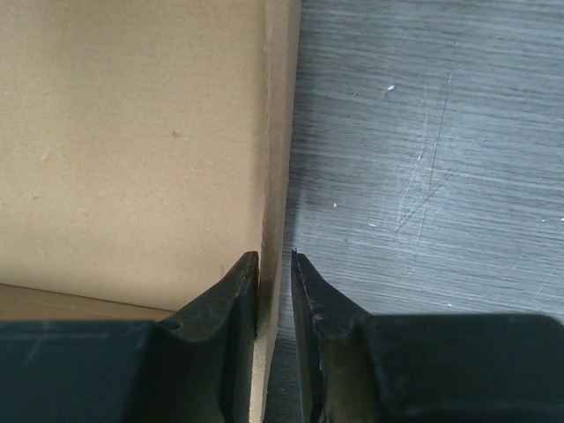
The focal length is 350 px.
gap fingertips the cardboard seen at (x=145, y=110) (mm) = 90
